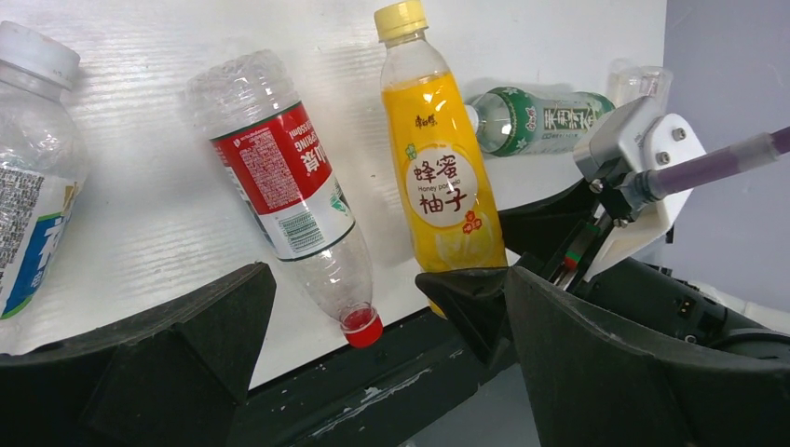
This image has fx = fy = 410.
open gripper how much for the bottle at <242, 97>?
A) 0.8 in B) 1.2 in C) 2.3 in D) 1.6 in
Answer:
C
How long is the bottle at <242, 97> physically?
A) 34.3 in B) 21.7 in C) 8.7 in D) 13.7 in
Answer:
C
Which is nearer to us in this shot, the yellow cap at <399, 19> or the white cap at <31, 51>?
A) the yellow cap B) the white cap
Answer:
B
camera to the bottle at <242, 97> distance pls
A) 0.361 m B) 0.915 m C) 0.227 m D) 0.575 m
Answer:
C
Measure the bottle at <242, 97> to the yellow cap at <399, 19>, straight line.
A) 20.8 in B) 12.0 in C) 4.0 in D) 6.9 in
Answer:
C
